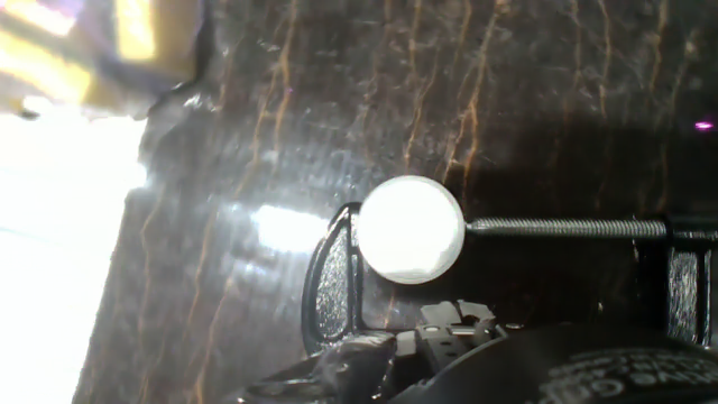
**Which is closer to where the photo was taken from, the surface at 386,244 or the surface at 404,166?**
surface at 386,244

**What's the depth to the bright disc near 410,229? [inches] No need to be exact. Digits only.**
12

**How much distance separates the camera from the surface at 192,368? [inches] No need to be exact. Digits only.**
15

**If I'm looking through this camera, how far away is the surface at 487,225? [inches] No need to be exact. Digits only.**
14

